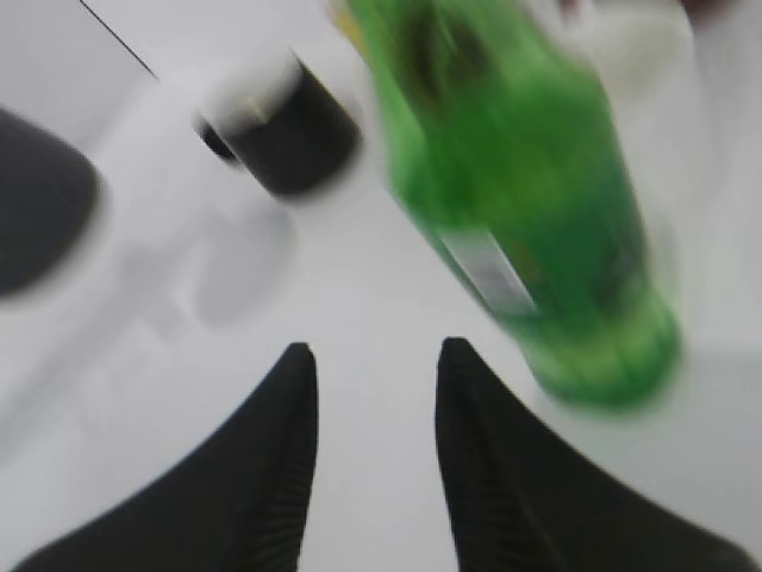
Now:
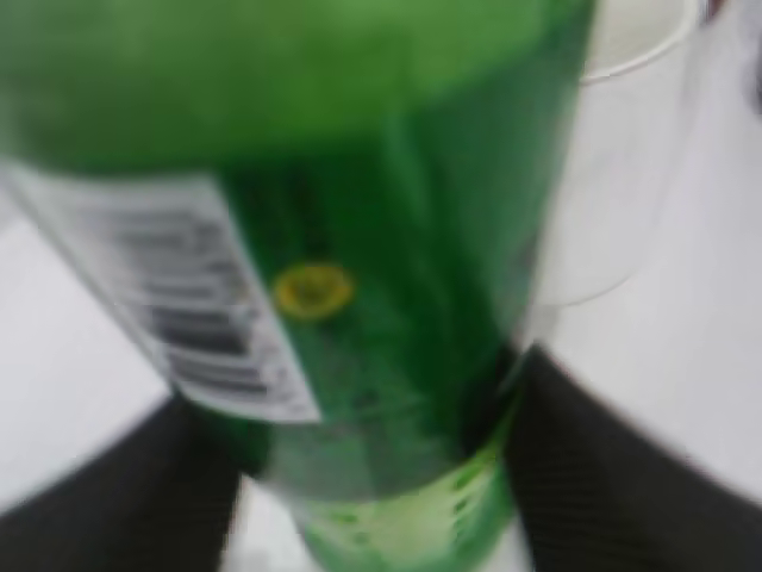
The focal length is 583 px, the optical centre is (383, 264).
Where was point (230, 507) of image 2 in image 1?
on the gripper
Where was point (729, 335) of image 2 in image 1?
[734, 95]
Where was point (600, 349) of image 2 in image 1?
[649, 131]
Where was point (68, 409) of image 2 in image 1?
[325, 266]
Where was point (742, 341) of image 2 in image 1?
[743, 96]
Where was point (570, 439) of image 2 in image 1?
on the gripper
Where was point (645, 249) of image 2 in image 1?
[671, 58]
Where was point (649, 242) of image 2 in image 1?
[673, 52]
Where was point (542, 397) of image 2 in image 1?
on the gripper
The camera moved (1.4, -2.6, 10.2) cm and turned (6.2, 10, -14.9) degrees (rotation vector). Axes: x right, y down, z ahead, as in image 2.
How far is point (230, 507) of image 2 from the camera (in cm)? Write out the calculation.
Same point in image 1: it moves with the camera, so can't triangulate
Depth by eye ≈ 9.1 cm
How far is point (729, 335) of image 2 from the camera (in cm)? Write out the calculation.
Same point in image 1: (734, 95)
Lens distortion: small
Without the rotation = (734, 95) rotated by (-6.2, -10, 14.9) degrees = (624, 245)
Disparity in x = 624 - 729 = -105 px
Pixels from centre = 624 - 383 = 241 px
Depth = (focal length * move right - pixels from centre * move ahead) / disparity = (583 * 1.4 - 241 * 10.2) / (-105) = (816.2 - 2458.2) / (-105) = -1642 / (-105) = 15.6 cm
